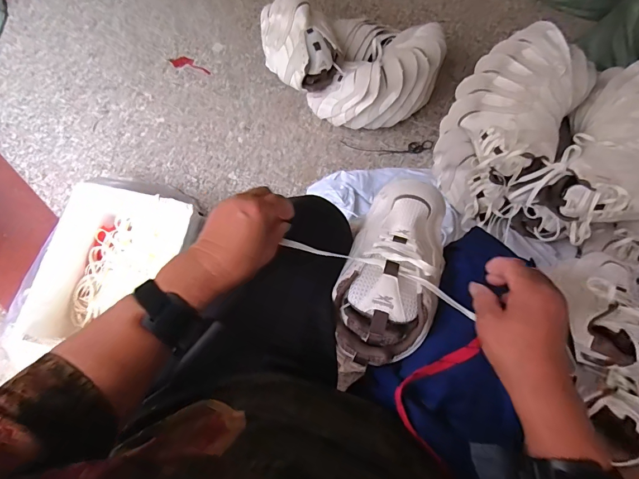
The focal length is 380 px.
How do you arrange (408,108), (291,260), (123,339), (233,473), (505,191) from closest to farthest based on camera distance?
(233,473), (123,339), (291,260), (505,191), (408,108)

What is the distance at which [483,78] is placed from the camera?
0.793 metres

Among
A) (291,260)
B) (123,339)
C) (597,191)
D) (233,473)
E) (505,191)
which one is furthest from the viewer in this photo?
(505,191)

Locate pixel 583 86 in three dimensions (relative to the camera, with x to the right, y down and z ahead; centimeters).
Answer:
(51.1, -29.9, 78.9)

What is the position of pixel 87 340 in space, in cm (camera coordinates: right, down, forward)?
(-18.8, 8.2, 29.2)

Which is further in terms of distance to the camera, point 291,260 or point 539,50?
point 539,50

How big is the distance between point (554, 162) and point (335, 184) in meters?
0.434

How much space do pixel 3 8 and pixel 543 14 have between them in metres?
1.584

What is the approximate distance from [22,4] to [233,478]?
1408 millimetres

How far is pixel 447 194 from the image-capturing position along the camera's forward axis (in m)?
0.907

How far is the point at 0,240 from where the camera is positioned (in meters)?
0.853

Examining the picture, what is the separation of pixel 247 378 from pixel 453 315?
9.06 inches

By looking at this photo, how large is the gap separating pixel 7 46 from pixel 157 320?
118.5cm

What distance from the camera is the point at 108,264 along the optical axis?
802 mm

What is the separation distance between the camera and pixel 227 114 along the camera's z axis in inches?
39.15

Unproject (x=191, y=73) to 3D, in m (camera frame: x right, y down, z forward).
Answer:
(-0.356, -0.462, 1.029)

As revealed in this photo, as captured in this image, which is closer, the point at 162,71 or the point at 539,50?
the point at 539,50

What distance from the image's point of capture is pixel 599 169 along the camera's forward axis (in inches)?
28.19

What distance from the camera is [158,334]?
32.1 centimetres

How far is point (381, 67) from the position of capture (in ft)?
2.829

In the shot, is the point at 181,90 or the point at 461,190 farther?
the point at 181,90

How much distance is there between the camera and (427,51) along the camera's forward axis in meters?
0.892

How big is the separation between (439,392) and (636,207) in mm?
608
